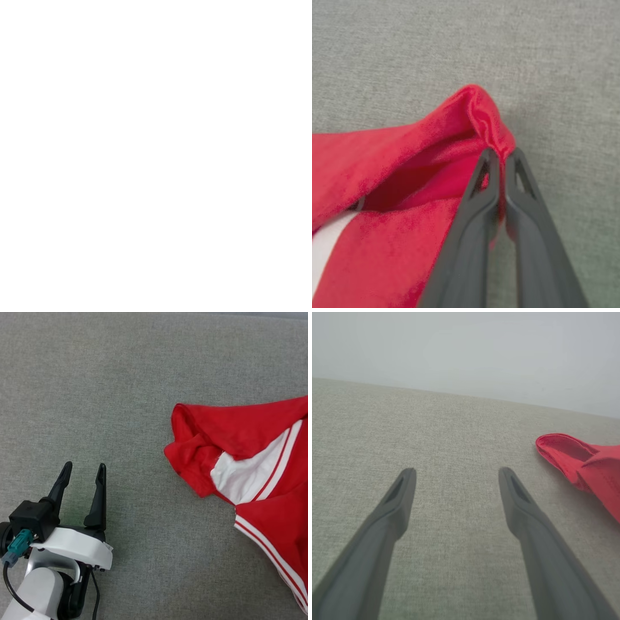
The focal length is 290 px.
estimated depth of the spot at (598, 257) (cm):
11
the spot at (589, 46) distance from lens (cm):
14
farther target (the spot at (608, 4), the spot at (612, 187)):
spot at (608, 4)
